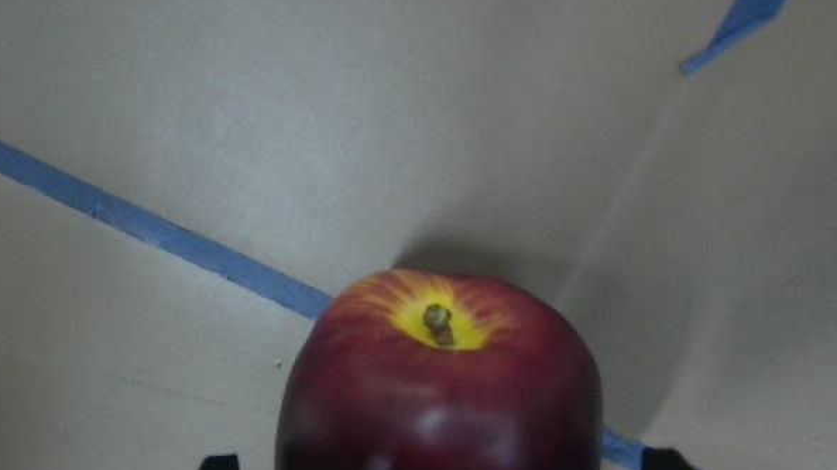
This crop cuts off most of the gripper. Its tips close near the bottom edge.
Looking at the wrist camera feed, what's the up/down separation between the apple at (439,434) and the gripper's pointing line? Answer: Up 0.022 metres
